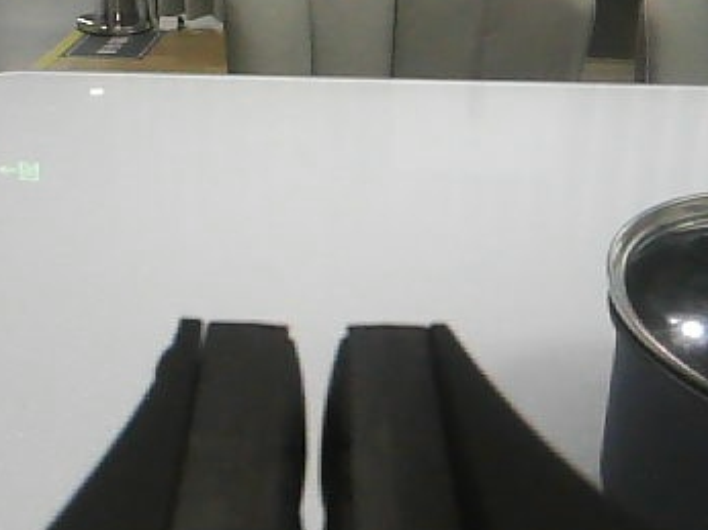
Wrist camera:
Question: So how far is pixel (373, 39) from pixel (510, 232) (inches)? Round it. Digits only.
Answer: 32

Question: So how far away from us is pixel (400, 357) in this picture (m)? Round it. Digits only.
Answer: 0.11

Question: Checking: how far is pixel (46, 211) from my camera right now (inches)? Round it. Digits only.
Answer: 25

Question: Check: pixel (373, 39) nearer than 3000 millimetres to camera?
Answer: Yes.

